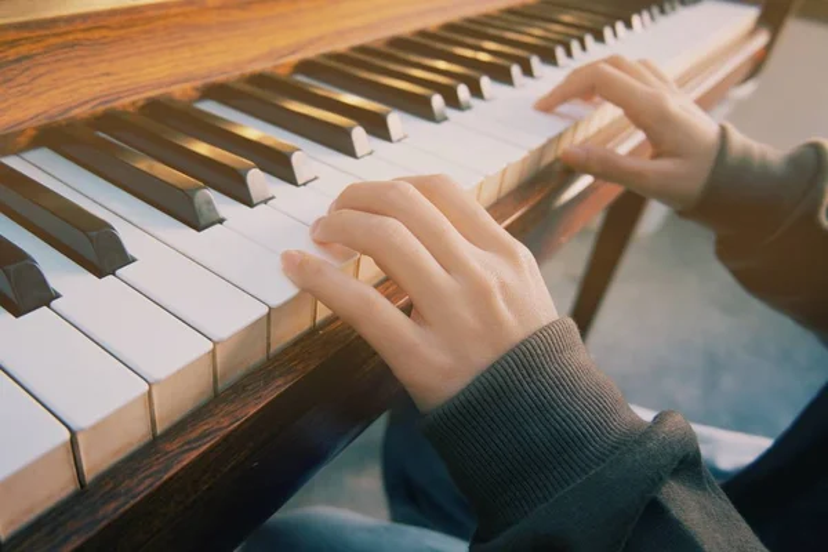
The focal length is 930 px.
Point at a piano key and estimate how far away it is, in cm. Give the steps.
Position in the image: (200, 247)
Edge pixels: (29, 151), (313, 316)
Apparent span = sqrt((313 - 29)^2 + (316 - 151)^2) = 328 px
Real span ≈ 13.1 cm
Depth = focal length * real span / apparent span = 930 * 13.1 / 328 = 37.1 cm
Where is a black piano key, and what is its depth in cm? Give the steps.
Position in the image: (137, 175)
Edge pixels: (50, 131), (222, 220)
Apparent span = sqrt((222 - 50)^2 + (220 - 131)^2) = 194 px
Real span ≈ 8.4 cm
Depth = focal length * real span / apparent span = 930 * 8.4 / 194 = 40.3 cm
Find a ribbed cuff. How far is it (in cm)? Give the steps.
Position in the image: (531, 427)
Edge pixels: (460, 485), (598, 371)
Apparent span = sqrt((598 - 460)^2 + (485 - 371)^2) = 179 px
Real span ≈ 7.0 cm
Depth = focal length * real span / apparent span = 930 * 7.0 / 179 = 36.4 cm
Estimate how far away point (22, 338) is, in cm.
31.5
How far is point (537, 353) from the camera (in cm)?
36.8
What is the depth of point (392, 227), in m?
0.366
